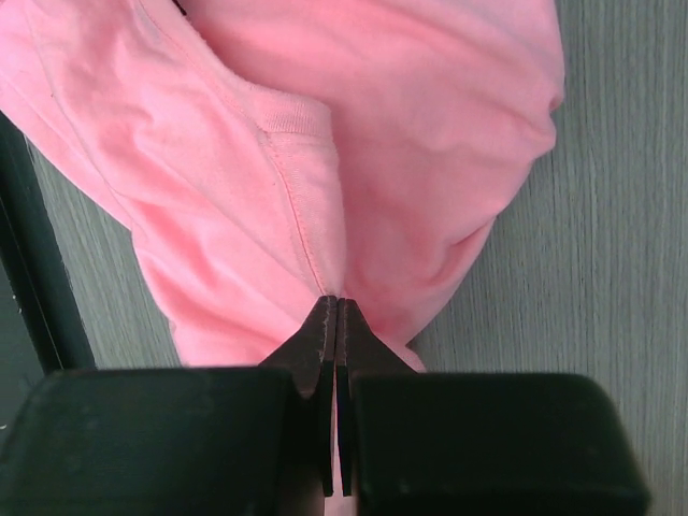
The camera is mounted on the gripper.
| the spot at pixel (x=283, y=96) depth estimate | 16 cm |
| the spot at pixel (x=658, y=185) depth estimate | 21 cm |
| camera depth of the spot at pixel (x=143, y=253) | 21 cm |
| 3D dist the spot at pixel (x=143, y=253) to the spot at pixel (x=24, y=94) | 9 cm |
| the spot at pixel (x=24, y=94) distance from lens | 20 cm |
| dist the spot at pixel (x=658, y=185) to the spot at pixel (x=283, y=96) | 19 cm |
